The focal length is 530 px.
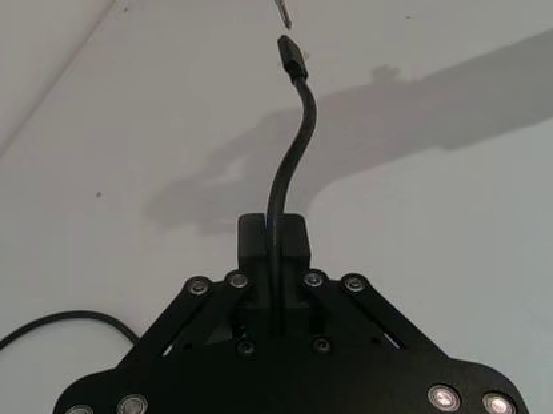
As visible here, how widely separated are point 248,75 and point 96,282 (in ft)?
0.655

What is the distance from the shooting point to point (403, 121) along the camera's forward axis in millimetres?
342

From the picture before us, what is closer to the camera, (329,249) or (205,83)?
(329,249)

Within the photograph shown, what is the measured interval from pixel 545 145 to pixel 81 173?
1.082ft

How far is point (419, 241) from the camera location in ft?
0.944

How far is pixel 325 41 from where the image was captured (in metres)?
0.414

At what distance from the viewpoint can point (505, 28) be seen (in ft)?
1.204

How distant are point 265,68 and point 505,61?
0.175 meters

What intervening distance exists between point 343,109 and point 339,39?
3.21 inches

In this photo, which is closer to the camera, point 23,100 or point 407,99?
point 407,99

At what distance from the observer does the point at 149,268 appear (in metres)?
0.334

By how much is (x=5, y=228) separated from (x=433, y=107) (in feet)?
1.091

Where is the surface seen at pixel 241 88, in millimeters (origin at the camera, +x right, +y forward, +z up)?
(-27, 413, 94)

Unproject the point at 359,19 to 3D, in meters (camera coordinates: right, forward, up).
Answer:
(0.066, 0.421, 0.151)

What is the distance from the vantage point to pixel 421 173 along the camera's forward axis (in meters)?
0.314

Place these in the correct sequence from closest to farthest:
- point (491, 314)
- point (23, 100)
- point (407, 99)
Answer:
point (491, 314), point (407, 99), point (23, 100)

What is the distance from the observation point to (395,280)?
0.913 feet

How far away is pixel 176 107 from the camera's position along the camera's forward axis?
0.426 metres

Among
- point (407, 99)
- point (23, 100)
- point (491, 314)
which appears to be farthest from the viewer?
point (23, 100)

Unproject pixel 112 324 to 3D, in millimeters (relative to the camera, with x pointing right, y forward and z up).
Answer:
(-100, 318, -72)

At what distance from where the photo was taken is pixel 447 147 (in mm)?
320

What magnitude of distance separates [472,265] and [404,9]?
0.762 ft

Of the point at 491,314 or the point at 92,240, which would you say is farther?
the point at 92,240
